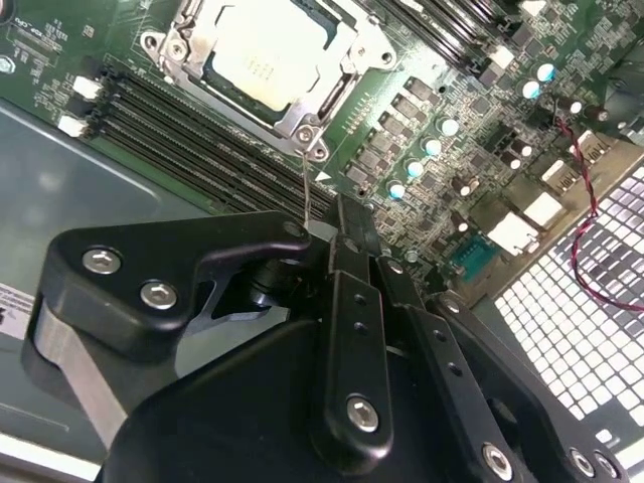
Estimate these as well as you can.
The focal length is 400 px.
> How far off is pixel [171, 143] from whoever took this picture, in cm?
20.4
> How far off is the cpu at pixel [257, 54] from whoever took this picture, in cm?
18.1
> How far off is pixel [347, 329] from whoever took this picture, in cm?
8.1
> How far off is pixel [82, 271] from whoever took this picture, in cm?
6.7
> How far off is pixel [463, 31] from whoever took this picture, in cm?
18.3
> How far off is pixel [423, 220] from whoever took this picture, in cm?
23.4
